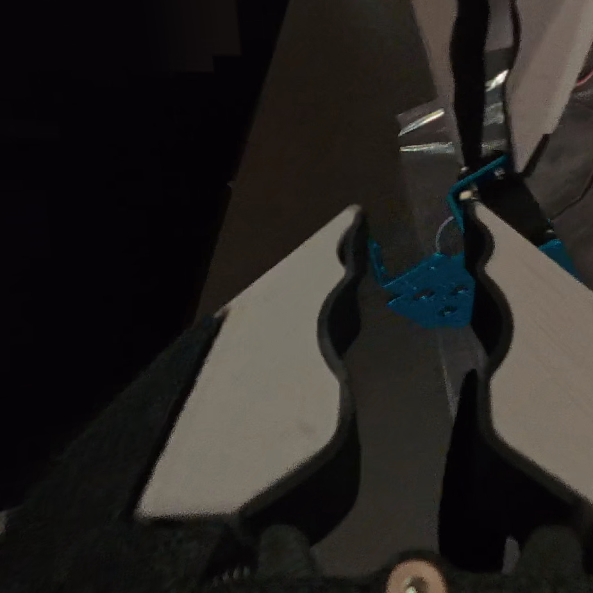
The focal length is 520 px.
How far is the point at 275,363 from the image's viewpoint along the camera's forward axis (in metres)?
0.087

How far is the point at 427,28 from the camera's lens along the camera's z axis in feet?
0.518

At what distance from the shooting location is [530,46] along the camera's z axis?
12.9 cm

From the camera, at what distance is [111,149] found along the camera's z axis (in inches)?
9.82

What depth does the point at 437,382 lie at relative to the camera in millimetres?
211

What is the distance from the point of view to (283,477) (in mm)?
70

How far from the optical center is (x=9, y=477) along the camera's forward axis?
0.287m
